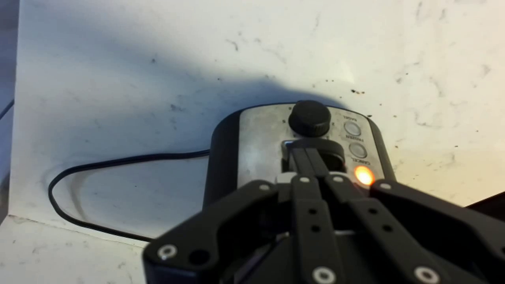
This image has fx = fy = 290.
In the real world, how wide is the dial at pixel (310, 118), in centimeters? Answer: 2.8 cm.
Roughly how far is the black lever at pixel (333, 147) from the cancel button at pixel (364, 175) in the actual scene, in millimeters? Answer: 26 mm.
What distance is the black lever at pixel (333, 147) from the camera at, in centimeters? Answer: 19.0 cm.
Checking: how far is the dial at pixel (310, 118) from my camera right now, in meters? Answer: 0.192 m.
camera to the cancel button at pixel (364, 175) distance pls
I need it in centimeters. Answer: 18.4 cm.
